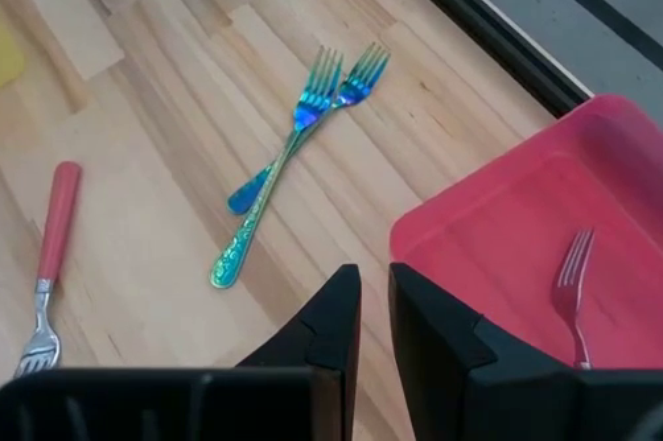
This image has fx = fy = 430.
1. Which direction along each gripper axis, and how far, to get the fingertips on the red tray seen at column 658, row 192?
Right by 20.4 cm, then down by 3.6 cm, then forward by 17.4 cm
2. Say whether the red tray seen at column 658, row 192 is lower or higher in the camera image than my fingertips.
Higher
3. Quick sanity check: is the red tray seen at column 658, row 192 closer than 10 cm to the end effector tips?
No
